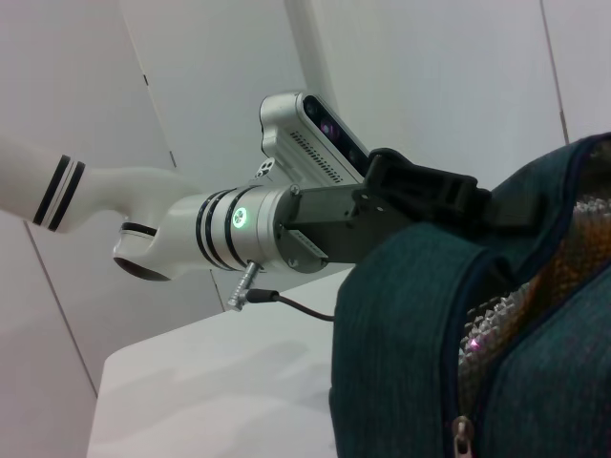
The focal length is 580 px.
> What depth would a depth sensor at the camera report for the spot at pixel 252,49 in cm? Round it. Write numbers in words.
one hundred forty-two centimetres
> The spot at pixel 494,207 — depth in cm? Round it. Write numbers in words.
twenty-six centimetres
> What depth would a depth sensor at the camera report for the spot at pixel 122,77 in cm? Round it. Write numbers in words.
one hundred forty-two centimetres
> Depth of the spot at pixel 112,336 from the viewer in cm? Round it. Write numbers in words.
one hundred fifty-six centimetres
> How distant is the spot at pixel 496,46 from the spot at pixel 358,154 in cm? Round it. Write numbers in words.
forty-one centimetres
